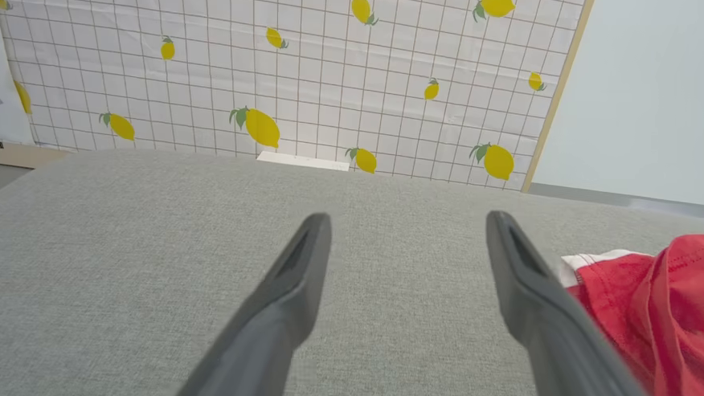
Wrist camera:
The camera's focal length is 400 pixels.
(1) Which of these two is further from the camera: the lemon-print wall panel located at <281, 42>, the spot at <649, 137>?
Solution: The spot at <649, 137>
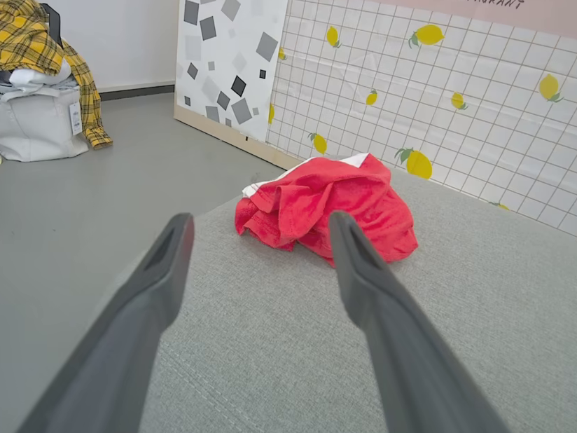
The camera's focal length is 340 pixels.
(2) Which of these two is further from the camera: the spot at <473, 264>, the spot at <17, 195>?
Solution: The spot at <17, 195>
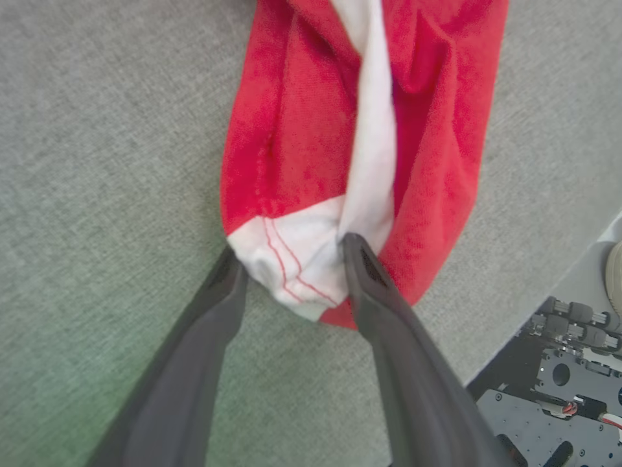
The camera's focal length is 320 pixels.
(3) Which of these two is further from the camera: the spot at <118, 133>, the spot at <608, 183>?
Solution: The spot at <608, 183>
